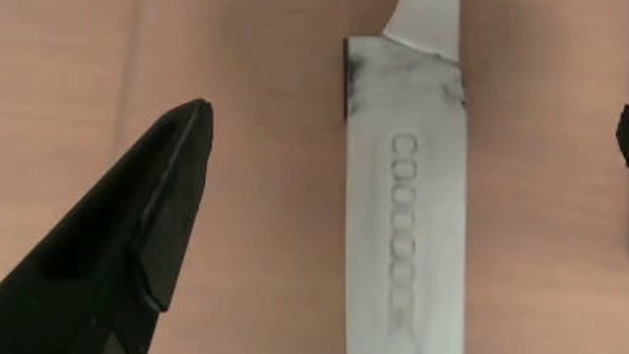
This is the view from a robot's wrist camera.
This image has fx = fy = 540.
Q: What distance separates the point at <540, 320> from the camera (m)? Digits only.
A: 0.212
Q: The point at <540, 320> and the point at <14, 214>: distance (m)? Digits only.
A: 0.215
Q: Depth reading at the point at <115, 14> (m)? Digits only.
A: 0.234
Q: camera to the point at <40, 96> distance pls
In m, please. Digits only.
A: 0.234
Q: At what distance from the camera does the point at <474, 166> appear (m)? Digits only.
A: 0.215
